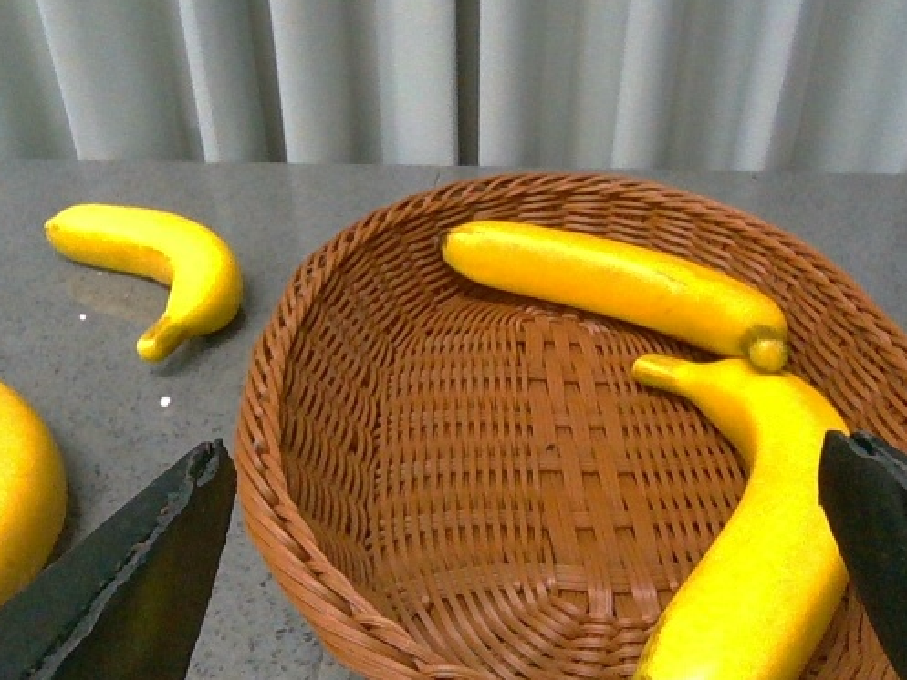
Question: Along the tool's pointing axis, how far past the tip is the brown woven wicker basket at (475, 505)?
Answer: 5.1 inches from the fingertips.

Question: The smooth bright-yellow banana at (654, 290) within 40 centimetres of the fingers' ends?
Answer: Yes

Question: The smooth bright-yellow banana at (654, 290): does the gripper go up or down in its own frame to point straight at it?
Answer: It's down in the gripper's frame.

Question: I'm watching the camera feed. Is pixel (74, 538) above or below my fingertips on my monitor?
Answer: Pixel (74, 538) appears below the fingertips in the frame.

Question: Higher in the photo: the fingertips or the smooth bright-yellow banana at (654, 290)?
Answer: In the photo, the smooth bright-yellow banana at (654, 290) appears higher than the fingertips.

